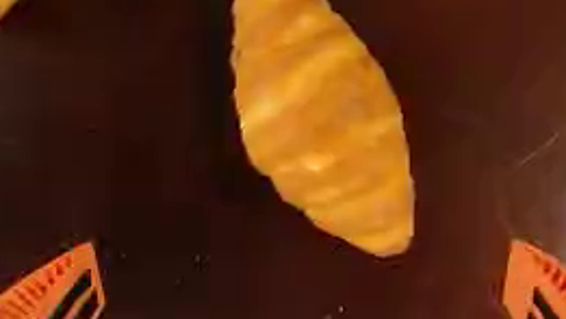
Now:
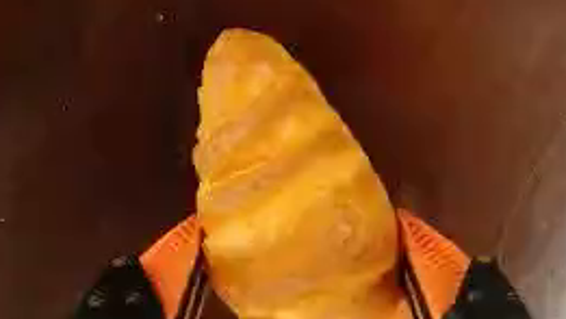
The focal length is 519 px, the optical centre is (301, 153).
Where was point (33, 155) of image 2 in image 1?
[120, 71]
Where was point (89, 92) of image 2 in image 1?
[166, 18]
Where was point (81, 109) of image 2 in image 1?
[159, 33]
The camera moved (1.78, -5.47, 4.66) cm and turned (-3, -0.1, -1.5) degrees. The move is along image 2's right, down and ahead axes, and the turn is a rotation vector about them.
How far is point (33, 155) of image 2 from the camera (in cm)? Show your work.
Match in image 1: (120, 71)
Lens distortion: small
With the camera's turn undone = (120, 71) rotated by (3, 0.1, 1.5) degrees = (122, 38)
Shift in y = 38 - 155 = -117 px
Pixels from centre = 38 - 153 = -115 px
Depth = (focal length × move down - pixels from centre × move ahead) / shift = (519 × (-5.47) - (-115) × 4.66) / (-117) = (-2838.93 - (-535.9)) / (-117) = -2303.03 / (-117) = 19.7 cm
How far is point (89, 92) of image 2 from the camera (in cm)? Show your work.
Match in image 1: (166, 18)
Lens distortion: small
With the camera's turn undone = (166, 18) rotated by (3, 0.1, 1.5) degrees = (169, -15)
Shift in y = -15 - 92 = -107 px
Pixels from centre = -15 - 153 = -168 px
Depth = (focal length × move down - pixels from centre × move ahead) / shift = (519 × (-5.47) - (-168) × 4.66) / (-107) = (-2838.93 - (-782.88)) / (-107) = -2056.05 / (-107) = 19.2 cm
